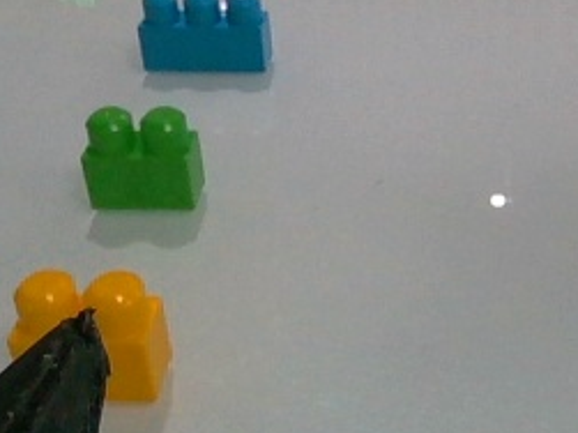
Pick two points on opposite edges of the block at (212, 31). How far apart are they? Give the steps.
Real size ≈ 10.1 cm
Edges: (139, 31), (268, 31)
Apparent size = 268 − 139 = 129 px
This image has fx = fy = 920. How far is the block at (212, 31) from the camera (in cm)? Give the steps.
Depth = focal length × real size ÷ apparent size = 920 × 10.1 ÷ 129 = 72.0 cm
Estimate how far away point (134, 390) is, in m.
0.426
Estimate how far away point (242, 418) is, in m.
0.422
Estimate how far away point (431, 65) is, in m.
0.725
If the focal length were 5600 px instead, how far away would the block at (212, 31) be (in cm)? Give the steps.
Depth = focal length × real size ÷ apparent size = 5600 × 10.1 ÷ 129 = 438.4 cm
